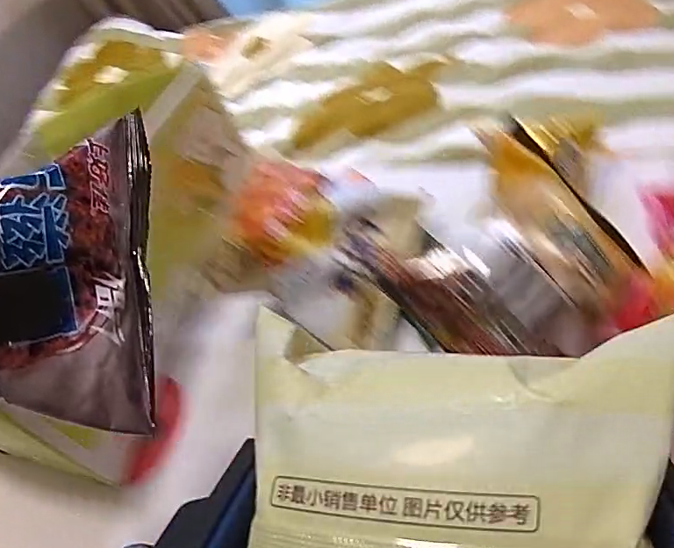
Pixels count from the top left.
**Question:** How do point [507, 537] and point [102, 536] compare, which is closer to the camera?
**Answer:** Point [507, 537].

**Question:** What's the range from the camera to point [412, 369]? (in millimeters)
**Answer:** 99 millimetres.

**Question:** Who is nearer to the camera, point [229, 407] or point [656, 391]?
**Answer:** Point [656, 391].

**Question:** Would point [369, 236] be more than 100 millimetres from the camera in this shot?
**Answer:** Yes.

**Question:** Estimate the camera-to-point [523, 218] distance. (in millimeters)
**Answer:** 220 millimetres.

